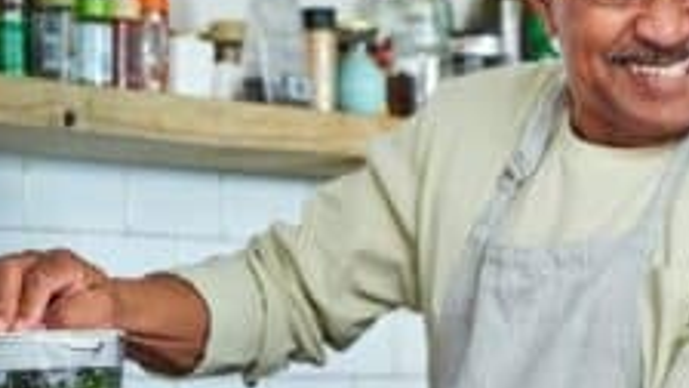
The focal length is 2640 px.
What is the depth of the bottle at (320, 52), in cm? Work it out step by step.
Opposite edges: (318, 6), (326, 112)
Physical size ≈ 15.4 cm
Size in pixels = √((326 - 318)² + (112 - 6)²) = 106 px
Distance from the camera = focal length · physical size / size in pixels = 2640 · 15.4 / 106 = 383.5 cm
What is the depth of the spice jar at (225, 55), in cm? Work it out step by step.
Opposite edges: (225, 19), (225, 99)
Physical size ≈ 11.3 cm
Size in pixels = 99 - 19 = 80 px
Distance from the camera = focal length · physical size / size in pixels = 2640 · 11.3 / 80 = 372.9 cm
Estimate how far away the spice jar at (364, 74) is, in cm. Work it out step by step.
Opposite edges: (361, 22), (361, 115)
Physical size ≈ 13.7 cm
Size in pixels = 115 - 22 = 93 px
Distance from the camera = focal length · physical size / size in pixels = 2640 · 13.7 / 93 = 388.9 cm
